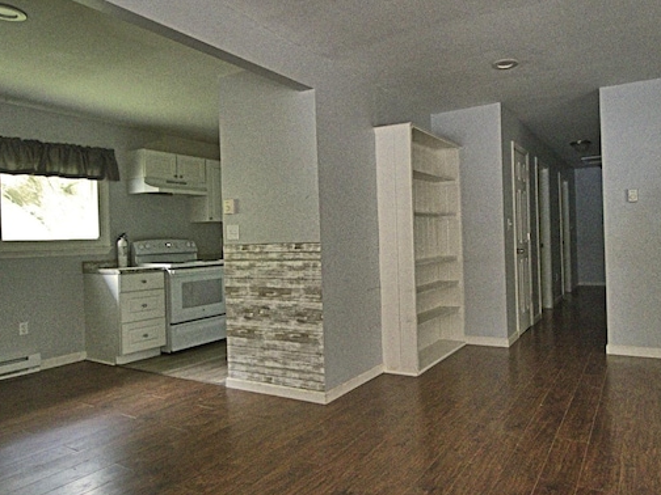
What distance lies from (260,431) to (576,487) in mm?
1676

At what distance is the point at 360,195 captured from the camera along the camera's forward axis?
3814 millimetres

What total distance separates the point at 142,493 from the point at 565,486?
187 cm

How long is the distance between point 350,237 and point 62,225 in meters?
3.05

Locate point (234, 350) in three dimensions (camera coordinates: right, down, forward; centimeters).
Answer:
(-72, 77, 380)

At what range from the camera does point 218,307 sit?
17.9 ft

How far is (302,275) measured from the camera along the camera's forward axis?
11.3ft

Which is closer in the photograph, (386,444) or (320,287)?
(386,444)

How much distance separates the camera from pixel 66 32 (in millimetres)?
2994

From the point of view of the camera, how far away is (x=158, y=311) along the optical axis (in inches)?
196

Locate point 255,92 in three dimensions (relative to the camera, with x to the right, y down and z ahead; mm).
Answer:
(-544, -1129, 3617)

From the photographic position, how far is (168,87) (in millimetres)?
4069

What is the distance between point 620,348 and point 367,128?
9.51 ft

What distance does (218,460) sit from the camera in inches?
103

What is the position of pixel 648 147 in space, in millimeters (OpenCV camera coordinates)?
(2694, -849, 4101)

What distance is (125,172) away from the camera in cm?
540

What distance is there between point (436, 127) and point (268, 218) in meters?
2.37

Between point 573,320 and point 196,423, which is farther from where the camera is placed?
point 573,320

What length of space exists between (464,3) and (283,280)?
208cm

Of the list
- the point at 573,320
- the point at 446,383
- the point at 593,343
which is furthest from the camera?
the point at 573,320

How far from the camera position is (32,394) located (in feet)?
13.0

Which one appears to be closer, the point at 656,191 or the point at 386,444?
the point at 386,444

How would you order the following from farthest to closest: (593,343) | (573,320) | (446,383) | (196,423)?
(573,320) > (593,343) > (446,383) > (196,423)
